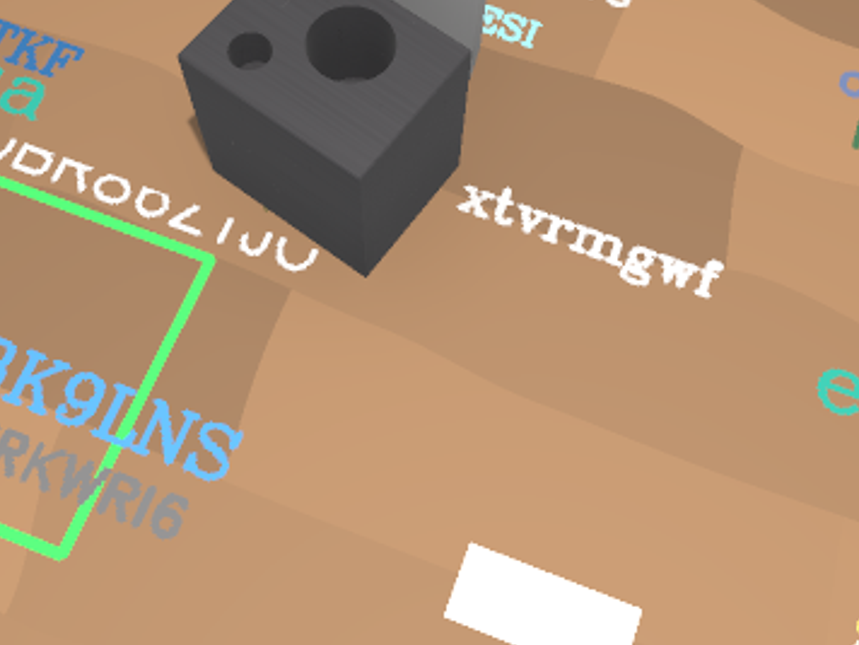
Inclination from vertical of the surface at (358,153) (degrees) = 89
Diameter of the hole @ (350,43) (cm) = 2.5
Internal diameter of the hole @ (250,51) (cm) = 1.2
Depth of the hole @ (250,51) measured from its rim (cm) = 1.4
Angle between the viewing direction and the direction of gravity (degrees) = 20
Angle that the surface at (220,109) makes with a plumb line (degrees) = 0
